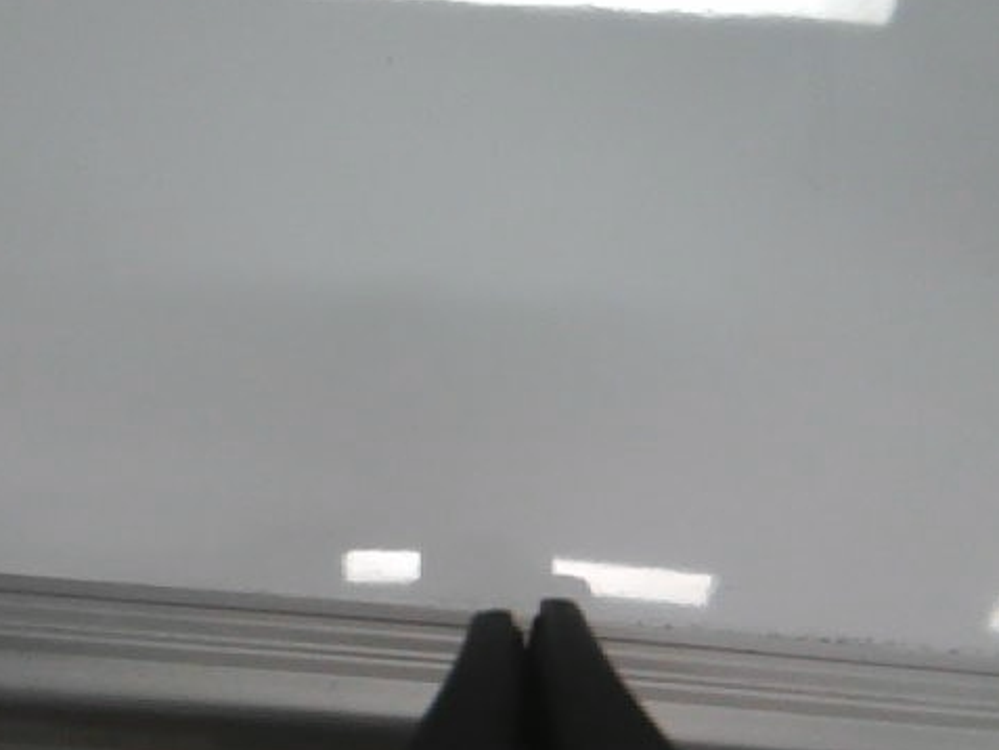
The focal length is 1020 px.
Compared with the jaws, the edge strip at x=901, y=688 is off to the right.
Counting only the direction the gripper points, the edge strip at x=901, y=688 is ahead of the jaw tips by 42 mm.
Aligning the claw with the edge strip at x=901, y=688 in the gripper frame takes 60 mm to the right and 32 mm down.
